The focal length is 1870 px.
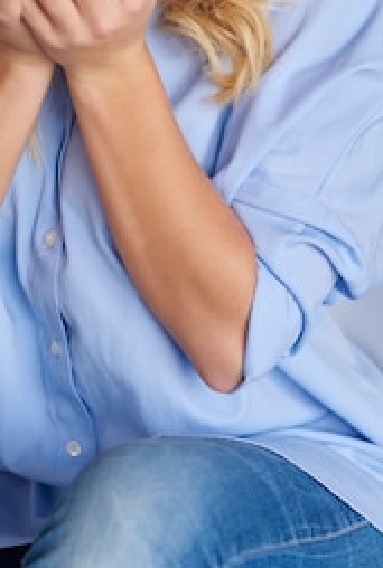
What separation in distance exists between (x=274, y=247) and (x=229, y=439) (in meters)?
0.13

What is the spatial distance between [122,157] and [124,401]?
20 cm

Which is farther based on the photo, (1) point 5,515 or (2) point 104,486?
(1) point 5,515

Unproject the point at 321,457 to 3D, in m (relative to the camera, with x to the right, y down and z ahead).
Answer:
(0.09, 0.12, 1.34)

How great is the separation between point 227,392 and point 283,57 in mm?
249

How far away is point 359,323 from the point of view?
1.52 metres

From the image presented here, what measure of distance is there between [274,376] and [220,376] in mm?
100

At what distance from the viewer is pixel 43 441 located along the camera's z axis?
55.0 inches

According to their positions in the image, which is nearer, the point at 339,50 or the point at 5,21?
the point at 5,21

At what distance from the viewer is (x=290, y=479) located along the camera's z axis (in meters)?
1.27

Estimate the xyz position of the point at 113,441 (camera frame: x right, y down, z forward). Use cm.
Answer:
(-6, 12, 138)

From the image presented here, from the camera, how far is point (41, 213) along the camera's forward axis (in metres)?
1.38

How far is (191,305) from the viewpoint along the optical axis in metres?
1.26

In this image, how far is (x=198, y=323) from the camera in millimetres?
1266

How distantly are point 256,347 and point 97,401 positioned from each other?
0.16 meters

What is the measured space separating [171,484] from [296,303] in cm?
20

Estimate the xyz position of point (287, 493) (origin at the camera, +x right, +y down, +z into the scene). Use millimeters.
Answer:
(63, 138, 1249)

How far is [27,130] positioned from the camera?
4.25ft

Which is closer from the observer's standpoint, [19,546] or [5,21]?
[5,21]

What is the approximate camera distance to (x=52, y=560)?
3.57ft

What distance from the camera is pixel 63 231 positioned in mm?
1359
